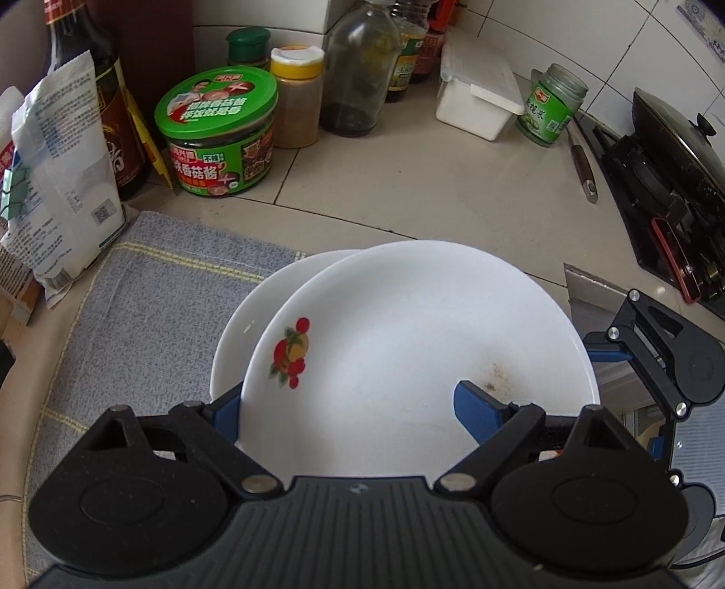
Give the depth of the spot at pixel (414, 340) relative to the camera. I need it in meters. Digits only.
0.161
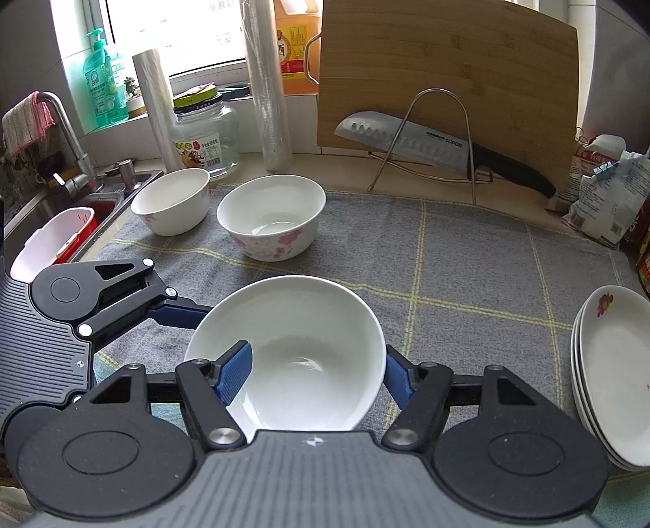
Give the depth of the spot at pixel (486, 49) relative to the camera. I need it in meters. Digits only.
0.242
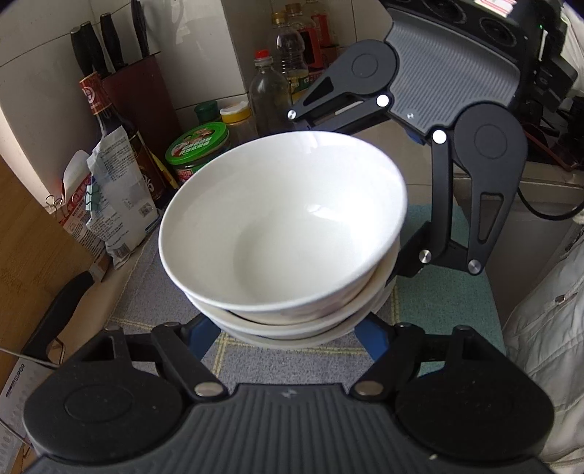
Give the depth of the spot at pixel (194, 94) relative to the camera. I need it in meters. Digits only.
0.404
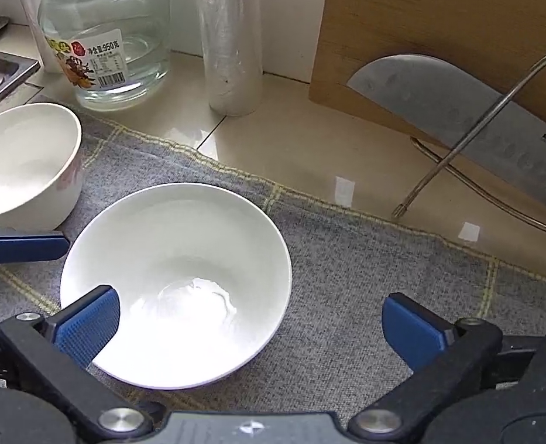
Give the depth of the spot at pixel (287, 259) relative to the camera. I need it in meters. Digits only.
0.197
